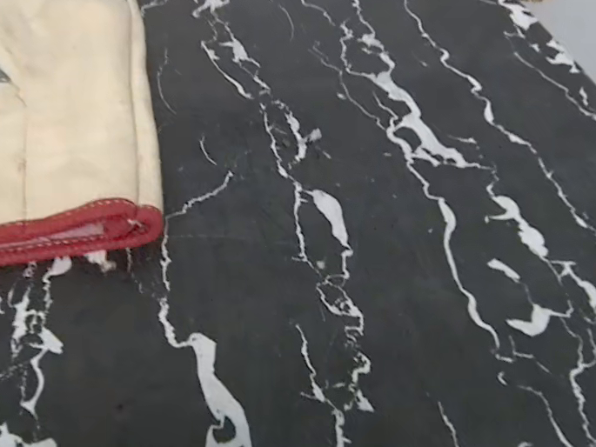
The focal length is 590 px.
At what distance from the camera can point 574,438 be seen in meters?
0.176

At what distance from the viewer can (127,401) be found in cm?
16.9

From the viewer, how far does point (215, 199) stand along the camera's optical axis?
219 millimetres

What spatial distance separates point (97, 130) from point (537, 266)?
0.167 meters

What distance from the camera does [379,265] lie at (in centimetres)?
20.8

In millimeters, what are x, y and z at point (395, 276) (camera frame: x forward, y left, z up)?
(206, -33, -18)

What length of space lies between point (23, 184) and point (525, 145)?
0.201 meters

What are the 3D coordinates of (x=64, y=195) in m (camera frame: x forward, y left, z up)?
(0.196, 0.079, 0.009)

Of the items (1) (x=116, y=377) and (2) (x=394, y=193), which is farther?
(2) (x=394, y=193)

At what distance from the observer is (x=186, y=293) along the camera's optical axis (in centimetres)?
19.3

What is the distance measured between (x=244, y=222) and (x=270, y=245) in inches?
0.53

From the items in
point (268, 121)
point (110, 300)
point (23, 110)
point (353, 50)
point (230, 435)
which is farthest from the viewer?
point (353, 50)

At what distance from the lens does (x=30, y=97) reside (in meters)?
0.223

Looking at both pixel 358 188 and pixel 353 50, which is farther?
pixel 353 50

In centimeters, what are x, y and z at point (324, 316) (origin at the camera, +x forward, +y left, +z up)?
(19.3, -0.8, -2.9)

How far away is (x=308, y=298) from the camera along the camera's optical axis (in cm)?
19.6

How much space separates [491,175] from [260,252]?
0.103m

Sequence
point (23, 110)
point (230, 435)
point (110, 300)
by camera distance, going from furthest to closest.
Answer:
point (23, 110), point (110, 300), point (230, 435)

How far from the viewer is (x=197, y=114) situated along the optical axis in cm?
24.6

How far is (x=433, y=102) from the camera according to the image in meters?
0.269

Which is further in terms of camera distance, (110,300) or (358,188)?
(358,188)

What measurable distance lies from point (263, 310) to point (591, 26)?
0.285 m

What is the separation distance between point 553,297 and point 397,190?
0.067 m
